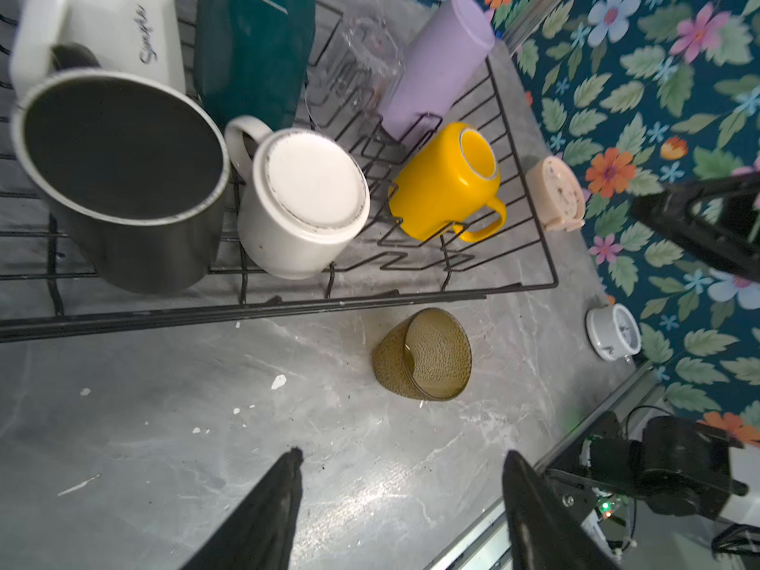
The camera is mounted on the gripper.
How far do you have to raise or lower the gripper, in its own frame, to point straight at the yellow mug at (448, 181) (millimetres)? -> up: 40 mm
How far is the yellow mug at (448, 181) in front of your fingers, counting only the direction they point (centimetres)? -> about 23.5 cm
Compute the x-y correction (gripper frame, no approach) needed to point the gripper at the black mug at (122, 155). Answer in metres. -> left: 0.129 m, up: 0.073 m
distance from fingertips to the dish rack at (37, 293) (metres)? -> about 0.267 m
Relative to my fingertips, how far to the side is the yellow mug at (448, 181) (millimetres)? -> right: 44 mm
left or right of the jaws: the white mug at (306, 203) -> left
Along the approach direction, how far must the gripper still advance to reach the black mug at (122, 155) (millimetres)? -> about 99 mm
